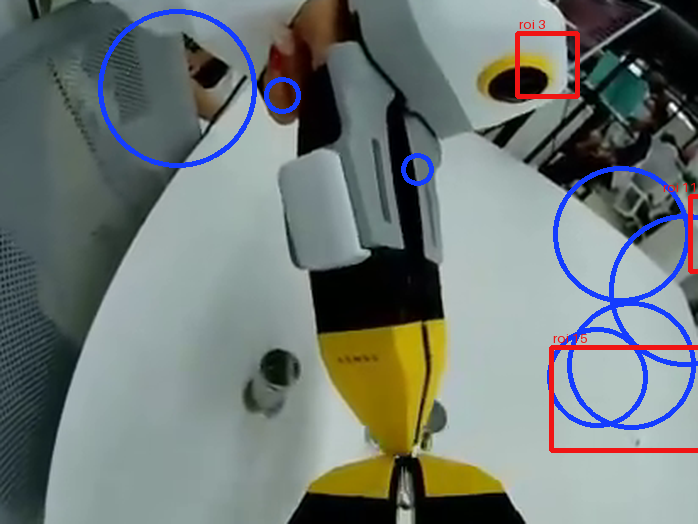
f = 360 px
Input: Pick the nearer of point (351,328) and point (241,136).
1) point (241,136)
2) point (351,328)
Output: 2
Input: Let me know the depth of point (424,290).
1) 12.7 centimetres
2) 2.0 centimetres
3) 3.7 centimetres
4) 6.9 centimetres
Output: 1
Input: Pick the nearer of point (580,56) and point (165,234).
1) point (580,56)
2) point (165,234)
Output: 2
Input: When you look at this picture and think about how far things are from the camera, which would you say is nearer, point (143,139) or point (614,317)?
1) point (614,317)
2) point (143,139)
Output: 2
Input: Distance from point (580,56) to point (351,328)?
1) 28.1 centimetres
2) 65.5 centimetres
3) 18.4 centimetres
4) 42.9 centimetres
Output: 2
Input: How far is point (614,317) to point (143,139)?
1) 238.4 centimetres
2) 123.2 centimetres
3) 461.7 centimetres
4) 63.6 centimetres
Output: 4
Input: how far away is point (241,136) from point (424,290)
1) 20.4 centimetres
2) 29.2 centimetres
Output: 2
